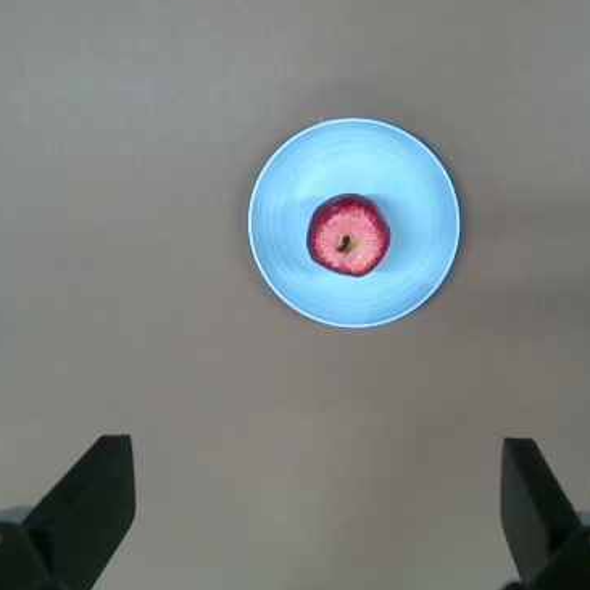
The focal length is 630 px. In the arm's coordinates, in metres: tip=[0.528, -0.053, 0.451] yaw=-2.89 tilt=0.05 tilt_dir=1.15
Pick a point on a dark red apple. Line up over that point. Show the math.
Dark red apple: pixel (349, 232)
Going straight down, the gripper lands at: (357, 257)
Offset right in the picture ~ -0.007 m
Offset up in the picture ~ 0.021 m
Picture right, in the arm's axes = (cos(yaw), sin(yaw)) = (cos(-2.89), sin(-2.89)) = (-0.969, -0.249)
Picture up, in the arm's axes = (-sin(yaw), cos(yaw)) = (0.249, -0.969)
Move = offset right * picture right + offset up * picture up = -0.007 * (-0.969, -0.249) + 0.021 * (0.249, -0.969) = (0.012, -0.019) m
New position = tip + move = (0.528, -0.053) + (0.012, -0.019) = (0.540, -0.072) m
Length of the move = sqrt(0.012**2 + (-0.019)**2) = 0.022 m
Already lined up (within 0.02 m)? 0.022 >= 0.02, so no
